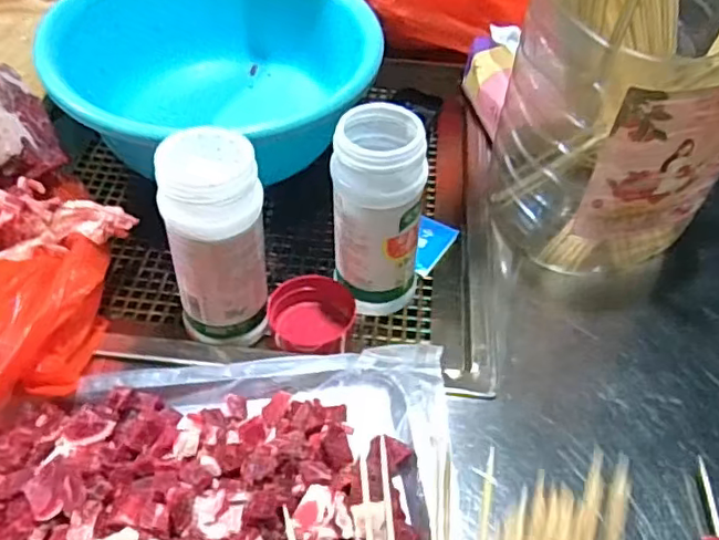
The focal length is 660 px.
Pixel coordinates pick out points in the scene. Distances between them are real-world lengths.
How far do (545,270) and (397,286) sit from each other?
0.132 meters

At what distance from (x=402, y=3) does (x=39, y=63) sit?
13.15 inches

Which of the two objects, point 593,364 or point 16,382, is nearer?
point 16,382

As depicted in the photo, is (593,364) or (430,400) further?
(593,364)

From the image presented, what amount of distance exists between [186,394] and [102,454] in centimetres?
8.0

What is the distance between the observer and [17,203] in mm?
454

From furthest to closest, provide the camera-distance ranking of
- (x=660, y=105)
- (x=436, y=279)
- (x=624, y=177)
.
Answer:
1. (x=436, y=279)
2. (x=624, y=177)
3. (x=660, y=105)

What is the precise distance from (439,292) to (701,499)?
0.754ft

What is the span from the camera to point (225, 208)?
1.298ft

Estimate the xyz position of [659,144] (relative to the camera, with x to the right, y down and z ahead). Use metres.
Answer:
(0.190, -0.079, 0.415)

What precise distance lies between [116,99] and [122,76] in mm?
25

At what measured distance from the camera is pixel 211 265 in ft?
1.389

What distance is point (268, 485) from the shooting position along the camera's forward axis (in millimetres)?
361

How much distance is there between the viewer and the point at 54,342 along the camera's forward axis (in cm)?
42.6

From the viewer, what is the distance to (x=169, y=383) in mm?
437

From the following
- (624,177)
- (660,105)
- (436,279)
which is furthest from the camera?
(436,279)

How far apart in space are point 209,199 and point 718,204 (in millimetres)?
446

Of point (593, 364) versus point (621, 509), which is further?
point (593, 364)

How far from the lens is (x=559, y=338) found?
0.488m

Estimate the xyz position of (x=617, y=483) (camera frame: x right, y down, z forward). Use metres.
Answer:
(0.162, 0.134, 0.412)

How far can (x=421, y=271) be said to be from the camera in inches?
21.47

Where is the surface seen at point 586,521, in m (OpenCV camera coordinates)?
(0.136, 0.151, 0.393)

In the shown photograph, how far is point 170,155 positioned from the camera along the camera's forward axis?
1.288ft
